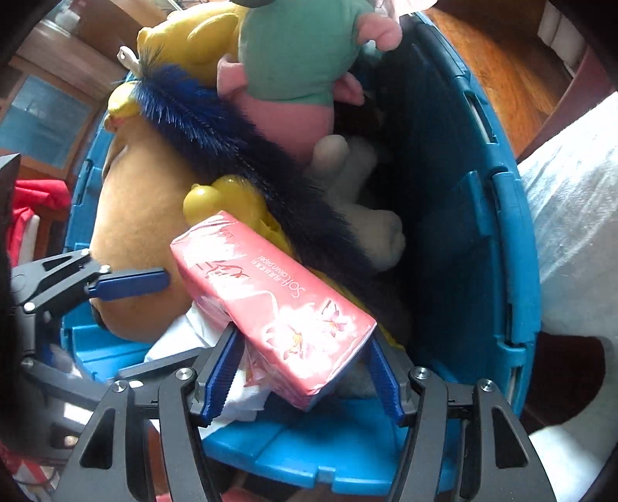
Query: Give me the range from the camera to the blue feather duster located at [239, 155]. I need it in cm. Return JSON.
Result: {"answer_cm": 16}
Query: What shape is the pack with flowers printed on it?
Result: It is a rectangular block.
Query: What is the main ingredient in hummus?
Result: Chickpeas
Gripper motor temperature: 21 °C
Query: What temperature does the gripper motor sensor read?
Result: The gripper motor sensor reads 21 °C.
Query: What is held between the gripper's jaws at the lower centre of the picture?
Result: A pink tissue pack
Query: Work out which of the spot at [500, 301] and the spot at [360, 111] is closer to the camera. Return JSON.
Result: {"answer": "spot at [500, 301]"}
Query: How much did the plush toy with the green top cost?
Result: The photo can't show what the toy cost.
